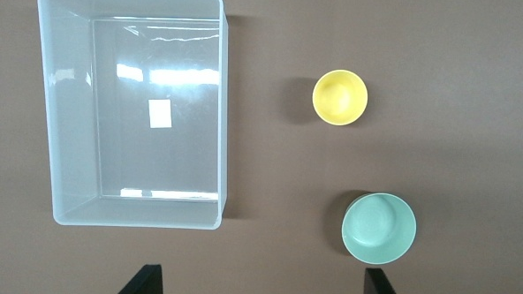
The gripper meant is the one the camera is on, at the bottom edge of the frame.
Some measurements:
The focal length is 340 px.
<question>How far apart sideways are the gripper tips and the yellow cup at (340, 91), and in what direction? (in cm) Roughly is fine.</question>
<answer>right by 10</answer>
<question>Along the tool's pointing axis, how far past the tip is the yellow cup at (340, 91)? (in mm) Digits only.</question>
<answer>402</answer>
